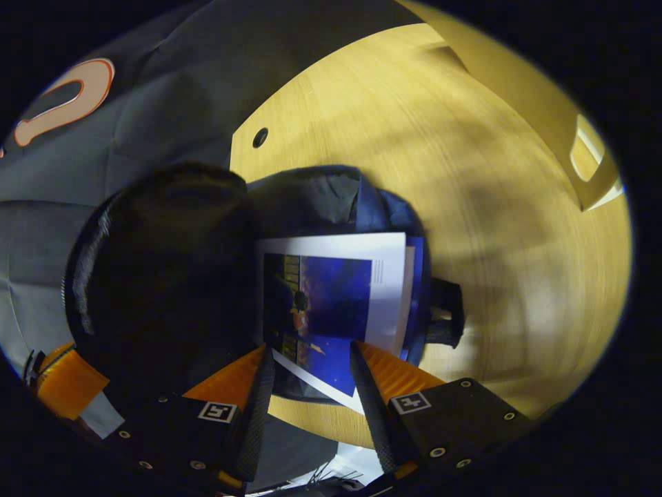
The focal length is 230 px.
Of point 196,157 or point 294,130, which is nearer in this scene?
point 294,130

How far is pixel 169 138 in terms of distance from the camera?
0.40 metres

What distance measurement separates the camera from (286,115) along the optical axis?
1.237 ft

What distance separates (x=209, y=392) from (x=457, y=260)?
220mm

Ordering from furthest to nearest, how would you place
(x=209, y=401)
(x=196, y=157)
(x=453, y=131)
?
(x=196, y=157) > (x=453, y=131) > (x=209, y=401)

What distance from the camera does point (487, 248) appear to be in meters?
0.17

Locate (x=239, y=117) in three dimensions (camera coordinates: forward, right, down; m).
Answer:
(0.471, -0.235, -0.415)

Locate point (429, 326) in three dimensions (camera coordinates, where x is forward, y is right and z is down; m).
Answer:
(0.178, 0.093, 0.080)

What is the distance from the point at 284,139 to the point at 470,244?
37.8cm

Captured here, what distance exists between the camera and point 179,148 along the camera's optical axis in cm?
45.3

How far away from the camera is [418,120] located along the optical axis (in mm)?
207

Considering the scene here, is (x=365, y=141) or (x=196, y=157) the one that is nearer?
(x=365, y=141)

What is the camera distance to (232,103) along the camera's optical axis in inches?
15.82

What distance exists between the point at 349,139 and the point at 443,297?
25.1cm

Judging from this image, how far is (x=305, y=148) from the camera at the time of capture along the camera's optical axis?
33.7 cm

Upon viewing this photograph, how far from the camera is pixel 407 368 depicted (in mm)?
99

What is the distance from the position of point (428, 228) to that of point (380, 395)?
17.7 centimetres
